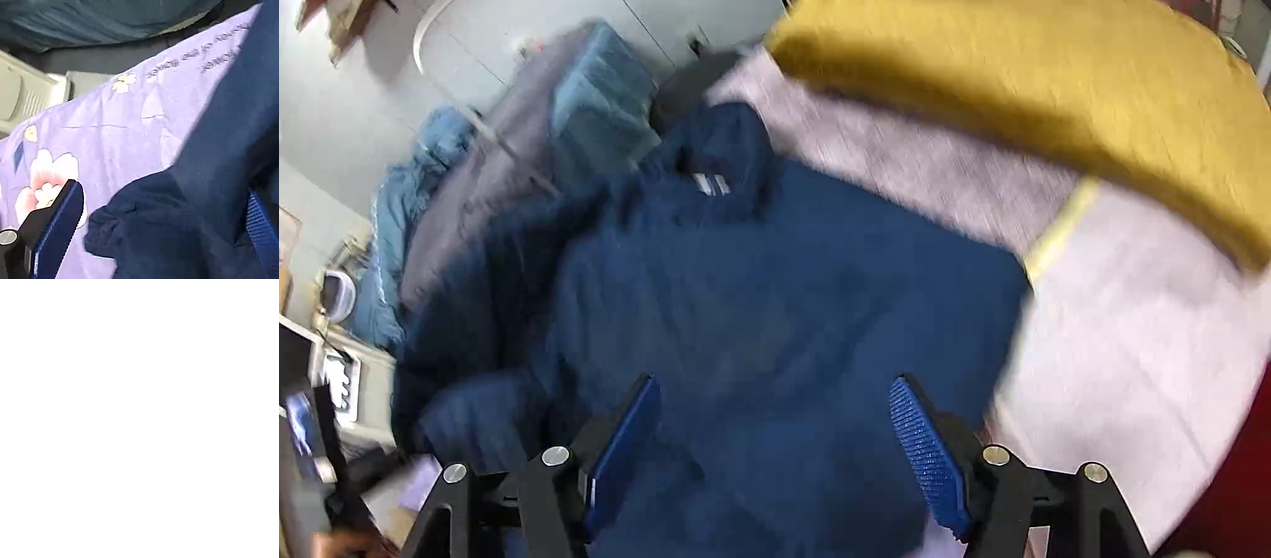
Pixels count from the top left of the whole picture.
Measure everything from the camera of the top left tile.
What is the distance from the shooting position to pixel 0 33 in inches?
52.81

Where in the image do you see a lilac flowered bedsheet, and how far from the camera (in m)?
(89, 129), 0.412 m

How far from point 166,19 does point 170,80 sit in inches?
27.67

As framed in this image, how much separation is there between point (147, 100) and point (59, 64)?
4.392 ft

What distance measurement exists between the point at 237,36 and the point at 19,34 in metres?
1.423

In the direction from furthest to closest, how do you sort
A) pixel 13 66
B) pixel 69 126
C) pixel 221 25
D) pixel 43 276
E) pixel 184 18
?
1. pixel 13 66
2. pixel 184 18
3. pixel 69 126
4. pixel 221 25
5. pixel 43 276

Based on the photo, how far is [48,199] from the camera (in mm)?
427

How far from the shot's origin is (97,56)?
1403mm

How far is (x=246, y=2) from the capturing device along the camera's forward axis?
2.709 ft

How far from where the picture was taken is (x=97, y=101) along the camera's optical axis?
1.368 ft

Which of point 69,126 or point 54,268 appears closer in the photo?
point 54,268

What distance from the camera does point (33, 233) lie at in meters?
0.081

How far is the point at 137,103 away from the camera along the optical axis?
0.377m

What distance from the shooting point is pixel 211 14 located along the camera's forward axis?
92.7cm

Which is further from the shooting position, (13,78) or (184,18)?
(13,78)

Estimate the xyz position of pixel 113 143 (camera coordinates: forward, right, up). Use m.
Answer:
(0.383, -0.035, -0.006)

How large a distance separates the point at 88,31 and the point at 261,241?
1264mm

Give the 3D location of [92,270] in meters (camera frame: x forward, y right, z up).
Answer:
(0.356, -0.066, -0.182)
